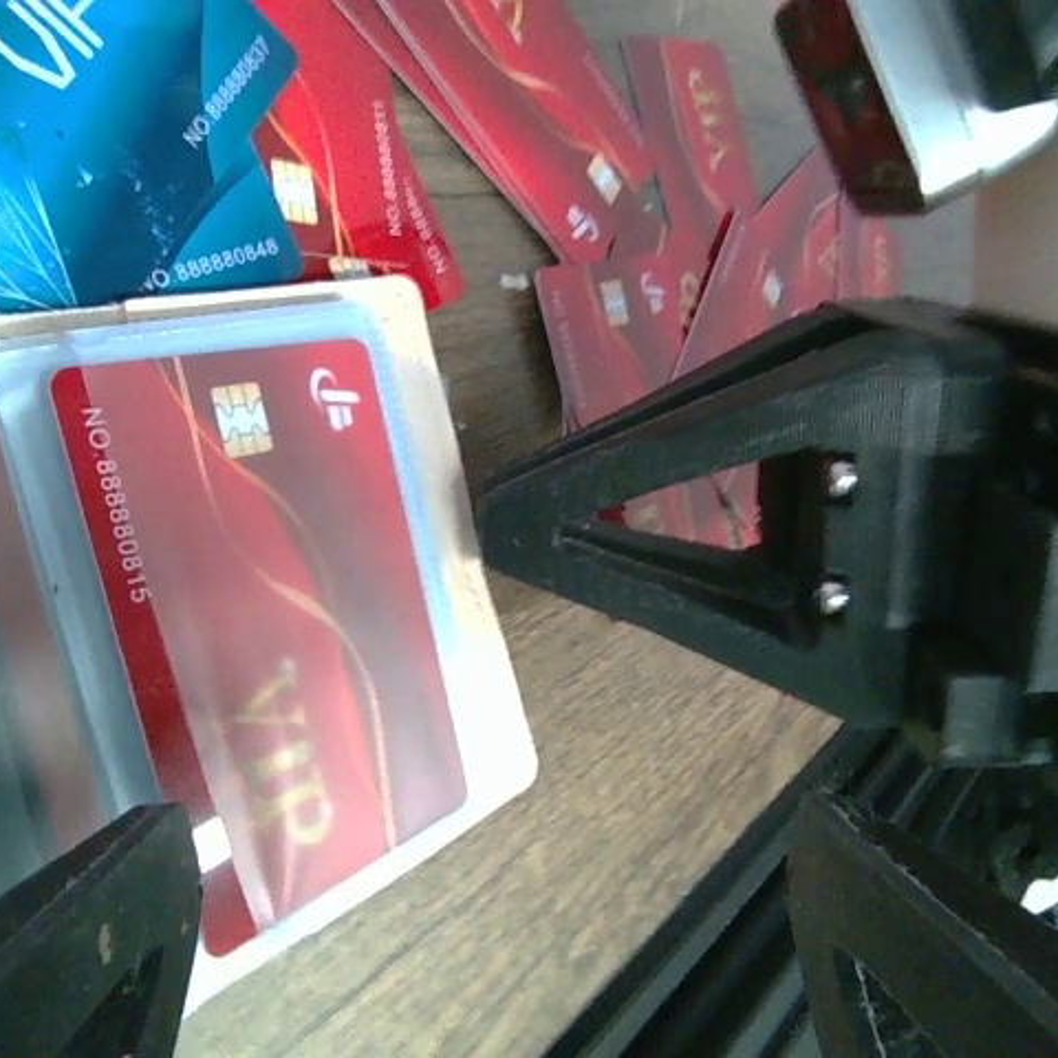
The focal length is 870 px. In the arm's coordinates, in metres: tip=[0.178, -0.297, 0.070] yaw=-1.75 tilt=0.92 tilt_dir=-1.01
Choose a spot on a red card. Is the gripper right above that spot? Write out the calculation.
Red card: pixel (272, 662)
Going straight down, the gripper lands at: (261, 797)
Offset right in the picture ≈ 0.000 m
Offset up in the picture ≈ 0.020 m
Picture right, in the arm's axes = (cos(yaw), sin(yaw)) = (cos(-1.75), sin(-1.75)) = (-0.178, -0.984)
Picture up, in the arm's axes = (-sin(yaw), cos(yaw)) = (0.984, -0.178)
Move = offset right * picture right + offset up * picture up = 0.000 * (-0.178, -0.984) + 0.020 * (0.984, -0.178) = (0.020, -0.004) m
New position = tip + move = (0.178, -0.297) + (0.020, -0.004) = (0.198, -0.301) m
Distance to move = sqrt(0.020^2 + (-0.004)^2) = 0.02040 m
Lined up (within 0.02 m)? 0.02040 >= 0.02, so no
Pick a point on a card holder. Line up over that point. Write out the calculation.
Card holder: pixel (437, 552)
Going straight down, the gripper lands at: (261, 797)
Offset right in the picture ≈ 0.035 m
Offset up in the picture ≈ 0.040 m
Picture right, in the arm's axes = (cos(yaw), sin(yaw)) = (cos(-1.75), sin(-1.75)) = (-0.178, -0.984)
Picture up, in the arm's axes = (-sin(yaw), cos(yaw)) = (0.984, -0.178)
Move = offset right * picture right + offset up * picture up = 0.035 * (-0.178, -0.984) + 0.040 * (0.984, -0.178) = (0.033, -0.042) m
New position = tip + move = (0.178, -0.297) + (0.033, -0.042) = (0.211, -0.339) m
Distance to move = sqrt(0.033^2 + (-0.042)^2) = 0.053 m
Lined up before the move (within 0.02 m)? 0.053 >= 0.02, so no
